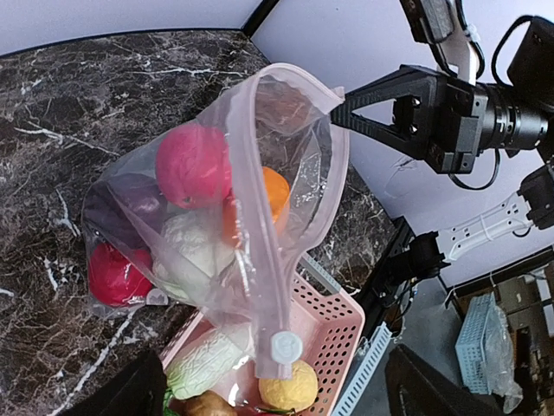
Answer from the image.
Q: whether the point at column 434, row 330 is farther from the viewer than the point at column 96, row 373
[A] No
[B] Yes
A: B
Q: What's the distance from my viewpoint to the point at column 304, row 144?
[A] 326 millimeters
[B] 231 millimeters
A: B
Q: What is the distance between the camera and the point at column 348, row 56?
[A] 1417 millimeters
[B] 687 millimeters
[C] 6028 millimeters
[D] 2922 millimeters
A: B
Q: Between the point at column 304, row 144 and the point at column 348, row 56, what's the distance?
[A] 599 millimeters
[B] 298 millimeters
A: A
Q: I want to know how far the point at column 363, row 170 is from the camera.
[A] 814 millimeters
[B] 3619 millimeters
[C] 386 millimeters
[D] 1717 millimeters
A: A
Q: distance from camera to the point at column 78, row 24?
[A] 829 millimeters
[B] 408 millimeters
A: B
Q: Calculate the distance from the point at column 434, row 330 to the point at column 149, row 108.
[A] 1215 millimeters
[B] 817 millimeters
A: B
